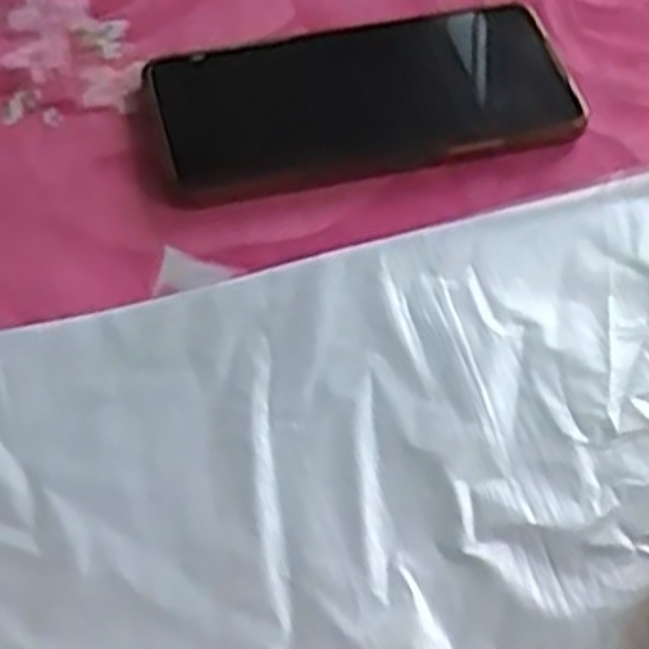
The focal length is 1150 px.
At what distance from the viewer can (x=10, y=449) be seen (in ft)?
1.194

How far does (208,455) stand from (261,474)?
1.8cm

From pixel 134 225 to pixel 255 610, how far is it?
0.157 metres

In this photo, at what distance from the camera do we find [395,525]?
34.7 centimetres

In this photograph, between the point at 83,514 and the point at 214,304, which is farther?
the point at 214,304

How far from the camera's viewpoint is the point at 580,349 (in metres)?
0.382

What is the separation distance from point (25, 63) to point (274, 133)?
0.108 metres

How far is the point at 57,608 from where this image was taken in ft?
1.086

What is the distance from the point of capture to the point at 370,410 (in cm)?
36.8

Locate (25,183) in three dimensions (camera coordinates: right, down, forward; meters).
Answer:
(-0.109, -0.051, 0.428)

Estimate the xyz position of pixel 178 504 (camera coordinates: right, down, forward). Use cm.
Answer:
(-4.5, 5.6, 35.2)

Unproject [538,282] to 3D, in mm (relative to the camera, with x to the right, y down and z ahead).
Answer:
(75, -15, 399)

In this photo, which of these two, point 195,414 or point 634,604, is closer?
point 634,604

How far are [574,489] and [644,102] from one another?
182mm

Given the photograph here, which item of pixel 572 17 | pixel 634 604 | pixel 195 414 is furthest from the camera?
pixel 572 17

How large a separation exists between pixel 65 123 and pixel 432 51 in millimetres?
145

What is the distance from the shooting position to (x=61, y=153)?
440 millimetres

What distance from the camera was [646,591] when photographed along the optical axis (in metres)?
0.333

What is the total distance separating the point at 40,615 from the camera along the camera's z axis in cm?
33.0

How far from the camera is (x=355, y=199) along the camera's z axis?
0.428 meters

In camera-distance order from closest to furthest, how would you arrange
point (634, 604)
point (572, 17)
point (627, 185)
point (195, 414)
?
point (634, 604) < point (195, 414) < point (627, 185) < point (572, 17)

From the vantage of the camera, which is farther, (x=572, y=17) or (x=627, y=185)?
(x=572, y=17)

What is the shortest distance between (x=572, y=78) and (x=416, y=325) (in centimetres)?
13.9
